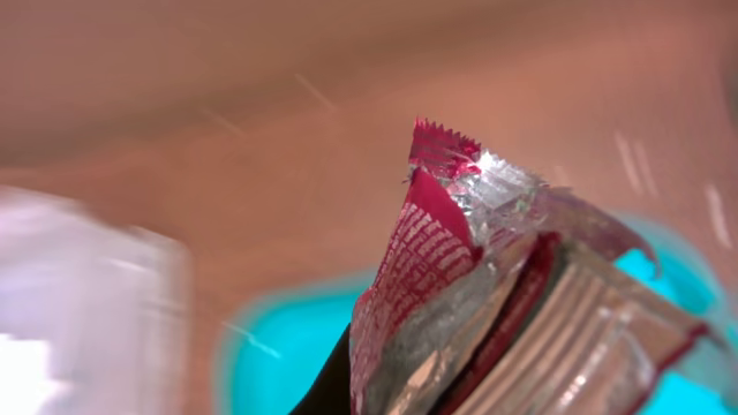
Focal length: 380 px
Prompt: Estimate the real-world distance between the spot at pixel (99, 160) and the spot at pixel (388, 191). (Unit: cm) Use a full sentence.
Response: A string stretched from the spot at pixel (99, 160) to the spot at pixel (388, 191) would measure 29.9cm.

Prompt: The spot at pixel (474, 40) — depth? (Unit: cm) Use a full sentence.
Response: From where the picture was taken, the spot at pixel (474, 40) is about 30.5cm away.

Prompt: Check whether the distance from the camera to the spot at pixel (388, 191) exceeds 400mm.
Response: no

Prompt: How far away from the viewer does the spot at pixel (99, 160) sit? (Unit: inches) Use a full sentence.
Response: The distance between the lens and the spot at pixel (99, 160) is 14.6in.

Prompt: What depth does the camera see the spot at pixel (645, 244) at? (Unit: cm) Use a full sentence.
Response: The distance between the lens and the spot at pixel (645, 244) is 22.8cm.

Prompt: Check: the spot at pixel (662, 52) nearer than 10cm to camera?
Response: no

